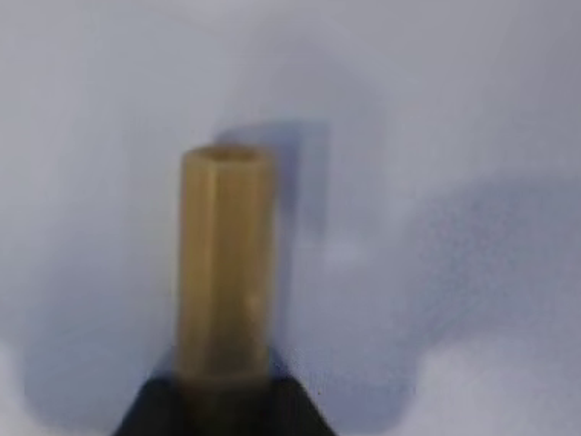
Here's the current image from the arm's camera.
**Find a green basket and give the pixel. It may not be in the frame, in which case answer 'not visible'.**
not visible

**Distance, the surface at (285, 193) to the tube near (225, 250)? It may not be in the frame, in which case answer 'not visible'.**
13 mm.

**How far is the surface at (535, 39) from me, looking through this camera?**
101 mm.

